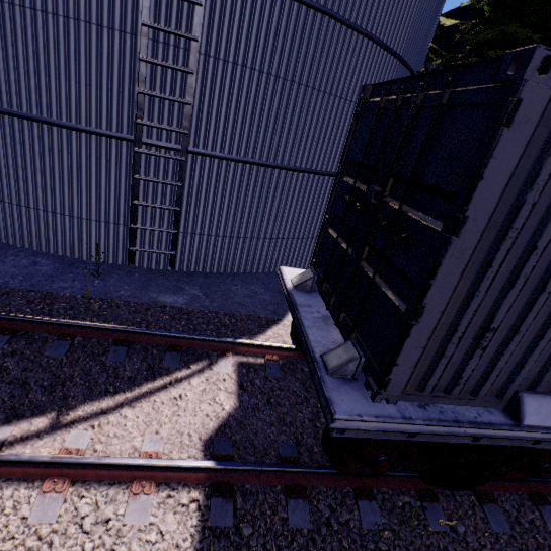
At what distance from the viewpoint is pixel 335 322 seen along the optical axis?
3.92 m

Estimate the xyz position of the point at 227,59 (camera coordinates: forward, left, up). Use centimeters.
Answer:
(609, 93, 416)

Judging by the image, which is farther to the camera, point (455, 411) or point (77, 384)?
point (77, 384)

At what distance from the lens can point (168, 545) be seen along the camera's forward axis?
2865mm

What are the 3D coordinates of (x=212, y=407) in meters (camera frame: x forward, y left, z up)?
(4.23, 0.83, -1.71)

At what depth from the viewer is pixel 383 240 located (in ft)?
10.3

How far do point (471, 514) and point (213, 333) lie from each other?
4097 millimetres

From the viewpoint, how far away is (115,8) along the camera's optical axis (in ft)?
17.6

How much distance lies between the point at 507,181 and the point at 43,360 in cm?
538

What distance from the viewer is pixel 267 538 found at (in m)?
3.10

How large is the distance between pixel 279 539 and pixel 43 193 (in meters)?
7.31

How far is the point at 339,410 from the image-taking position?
106 inches

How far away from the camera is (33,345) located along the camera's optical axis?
4429mm

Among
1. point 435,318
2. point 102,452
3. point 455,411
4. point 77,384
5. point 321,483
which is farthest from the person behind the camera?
point 77,384

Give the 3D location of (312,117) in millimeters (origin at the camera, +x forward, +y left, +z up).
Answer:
(7408, -837, 3638)

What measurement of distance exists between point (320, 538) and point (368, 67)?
8.94 meters

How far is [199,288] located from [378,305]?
495 centimetres

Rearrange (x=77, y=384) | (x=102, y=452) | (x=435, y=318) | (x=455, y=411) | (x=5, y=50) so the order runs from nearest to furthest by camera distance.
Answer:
1. (x=435, y=318)
2. (x=455, y=411)
3. (x=102, y=452)
4. (x=77, y=384)
5. (x=5, y=50)

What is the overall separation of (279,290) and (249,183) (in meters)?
2.65

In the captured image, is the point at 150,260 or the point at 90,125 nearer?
the point at 90,125

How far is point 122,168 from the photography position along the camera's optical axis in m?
6.49

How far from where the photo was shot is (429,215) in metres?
2.59

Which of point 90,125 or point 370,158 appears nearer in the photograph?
point 370,158
